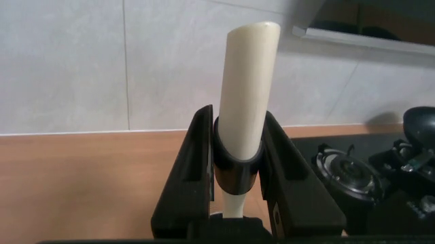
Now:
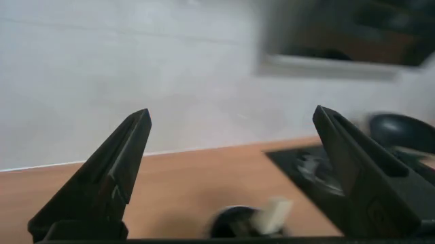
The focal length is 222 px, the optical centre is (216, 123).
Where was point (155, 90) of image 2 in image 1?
[154, 58]
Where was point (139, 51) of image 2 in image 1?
[133, 8]
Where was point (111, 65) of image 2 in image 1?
[100, 24]
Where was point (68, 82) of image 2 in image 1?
[51, 42]
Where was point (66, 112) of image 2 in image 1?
[52, 78]
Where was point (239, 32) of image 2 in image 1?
out of view
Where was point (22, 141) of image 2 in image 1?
[6, 106]
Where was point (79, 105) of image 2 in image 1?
[65, 70]
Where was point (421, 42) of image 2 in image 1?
out of view
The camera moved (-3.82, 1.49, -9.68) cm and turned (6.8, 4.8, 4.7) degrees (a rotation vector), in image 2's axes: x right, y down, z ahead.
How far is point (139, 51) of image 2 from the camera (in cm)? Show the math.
In image 1: (133, 8)
Lens distortion: small
With the camera's turn undone = (133, 8) rotated by (-6.8, -4.8, -4.7) degrees = (108, 44)
Parallax in x = 108 - 139 = -31 px
Pixels from centre = 108 - 216 = -108 px
Depth = (focal length * move right - pixels from centre * move ahead) / parallax = (222 * (-3.82) - (-108) * (-9.68)) / (-31) = (-848.04 - 1045.44) / (-31) = -1893.48 / (-31) = 61.1 cm
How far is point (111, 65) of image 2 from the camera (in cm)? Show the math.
In image 1: (100, 24)
Lens distortion: small
With the camera's turn undone = (100, 24) rotated by (-6.8, -4.8, -4.7) degrees = (74, 61)
Parallax in x = 74 - 111 = -37 px
Pixels from centre = 74 - 216 = -142 px
Depth = (focal length * move right - pixels from centre * move ahead) / parallax = (222 * (-3.82) - (-142) * (-9.68)) / (-37) = (-848.04 - 1374.56) / (-37) = -2222.6 / (-37) = 60.1 cm
